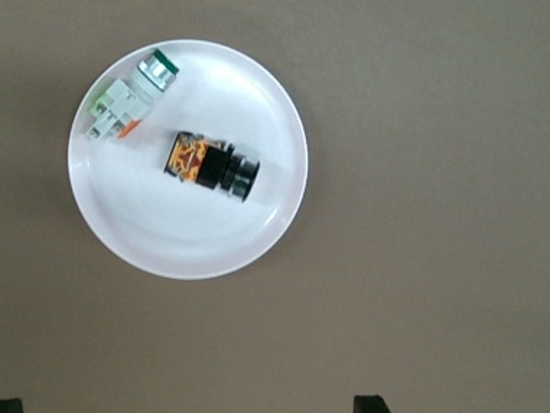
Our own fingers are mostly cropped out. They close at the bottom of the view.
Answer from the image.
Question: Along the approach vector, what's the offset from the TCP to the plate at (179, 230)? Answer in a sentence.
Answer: Ignoring sideways offset, the plate at (179, 230) is ahead of the fingertips along the tool axis by 295 millimetres.

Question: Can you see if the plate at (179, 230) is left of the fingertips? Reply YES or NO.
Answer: YES.

